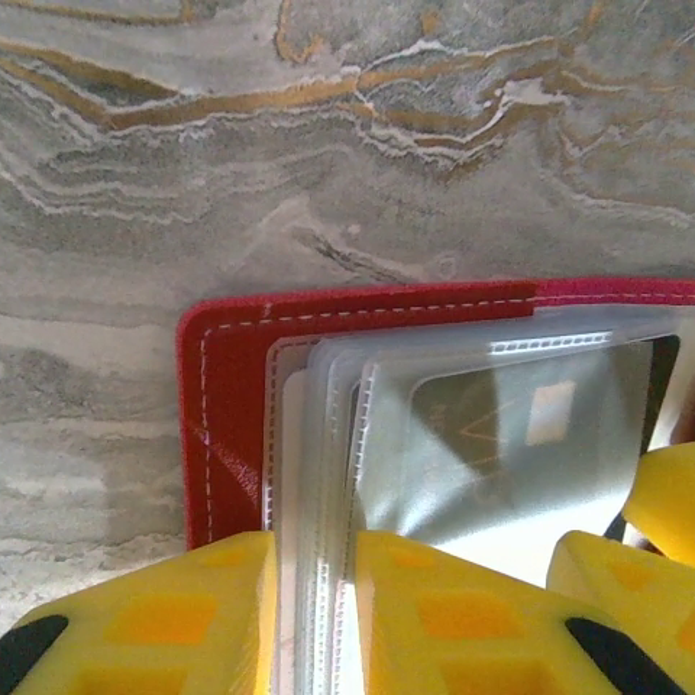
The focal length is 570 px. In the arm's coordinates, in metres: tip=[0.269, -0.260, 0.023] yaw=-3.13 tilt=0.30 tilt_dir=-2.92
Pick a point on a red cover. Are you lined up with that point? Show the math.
Red cover: at (225, 406)
Where the gripper would land: (313, 559)
Offset right in the image ≈ -0.012 m
Offset up in the image ≈ 0.028 m
Image right, in the arm's axes = (cos(yaw), sin(yaw)) = (cos(-3.13), sin(-3.13)) = (-1.000, -0.012)
Image up, in the arm's axes = (-sin(yaw), cos(yaw)) = (0.012, -1.000)
Move = offset right · image right + offset up · image up = -0.012 · (-1.000, -0.012) + 0.028 · (0.012, -1.000) = (0.012, -0.028) m
Goal = tip + move = (0.269, -0.260) + (0.012, -0.028) = (0.281, -0.288) m
Distance to move = √(0.012² + (-0.028)²) = 0.030 m
Lined up (within 0.02 m)? 0.030 ≥ 0.02, so no
